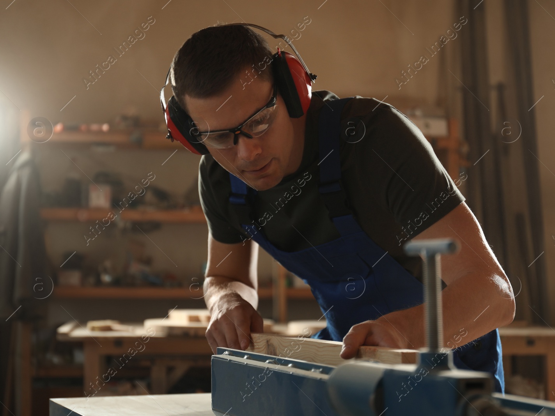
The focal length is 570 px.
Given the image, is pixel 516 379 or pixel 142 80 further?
pixel 142 80

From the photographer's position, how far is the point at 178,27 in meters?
4.01

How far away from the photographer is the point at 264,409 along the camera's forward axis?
938mm

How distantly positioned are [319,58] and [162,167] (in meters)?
1.38

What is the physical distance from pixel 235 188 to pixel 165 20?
115 inches

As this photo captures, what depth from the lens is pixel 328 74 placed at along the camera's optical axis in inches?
163

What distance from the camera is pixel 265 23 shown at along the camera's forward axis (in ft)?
13.5

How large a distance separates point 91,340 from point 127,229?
0.99 meters

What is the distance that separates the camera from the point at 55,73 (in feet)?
12.7

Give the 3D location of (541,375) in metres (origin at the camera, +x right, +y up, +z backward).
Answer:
(1.58, -1.00, -3.43)

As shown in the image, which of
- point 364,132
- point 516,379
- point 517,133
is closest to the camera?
point 364,132

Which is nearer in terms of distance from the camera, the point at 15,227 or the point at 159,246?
the point at 15,227

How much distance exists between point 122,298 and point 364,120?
9.71 ft

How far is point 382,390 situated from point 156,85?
11.9 ft

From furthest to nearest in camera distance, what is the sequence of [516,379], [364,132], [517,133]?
[517,133]
[516,379]
[364,132]

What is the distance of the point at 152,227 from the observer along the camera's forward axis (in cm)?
390

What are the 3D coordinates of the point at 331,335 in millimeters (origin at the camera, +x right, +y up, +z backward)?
(143, -336, -1515)

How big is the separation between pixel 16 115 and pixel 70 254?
0.94 metres

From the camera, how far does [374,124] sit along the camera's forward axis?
47.6 inches

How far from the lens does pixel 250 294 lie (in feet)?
5.34

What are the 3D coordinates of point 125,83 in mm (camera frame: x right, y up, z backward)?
(-1054, 860, -3955)

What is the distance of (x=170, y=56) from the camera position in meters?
4.01

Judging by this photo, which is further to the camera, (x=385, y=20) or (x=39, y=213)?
(x=385, y=20)
